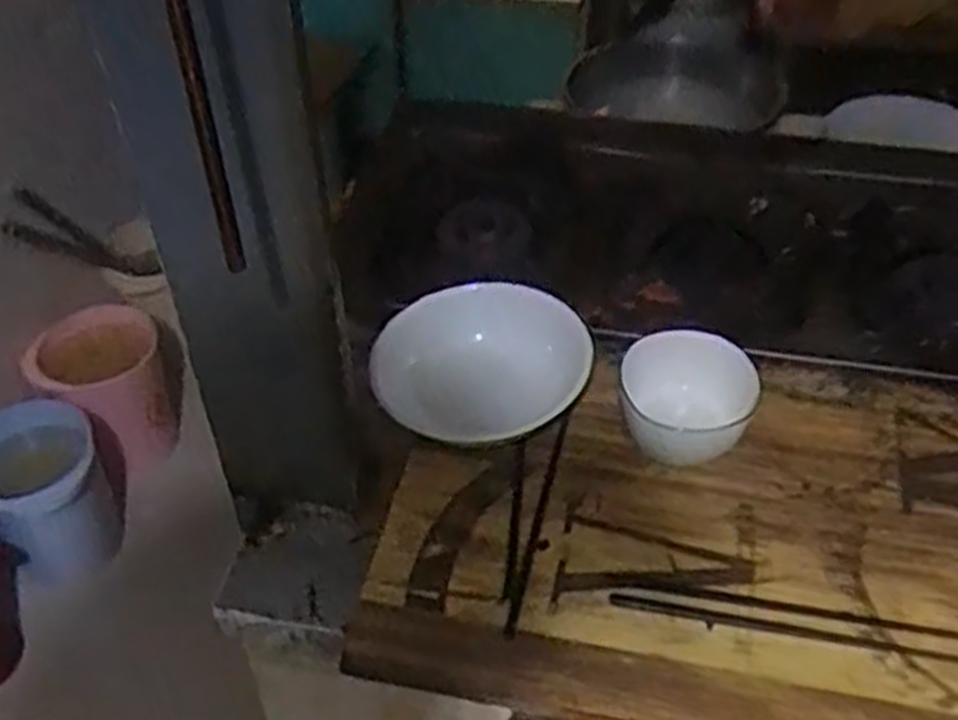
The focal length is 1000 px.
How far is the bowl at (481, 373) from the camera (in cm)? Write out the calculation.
Edge pixels: (368, 365), (593, 365)
Real size ~ 16.9 cm
Apparent size = 593 - 368 = 225 px
Distance from the camera = focal length * real size / apparent size = 1000 * 16.9 / 225 = 75.1 cm
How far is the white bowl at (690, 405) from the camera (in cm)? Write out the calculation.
Edge pixels: (619, 395), (761, 395)
Real size ~ 10.6 cm
Apparent size = 761 - 619 = 142 px
Distance from the camera = focal length * real size / apparent size = 1000 * 10.6 / 142 = 74.6 cm
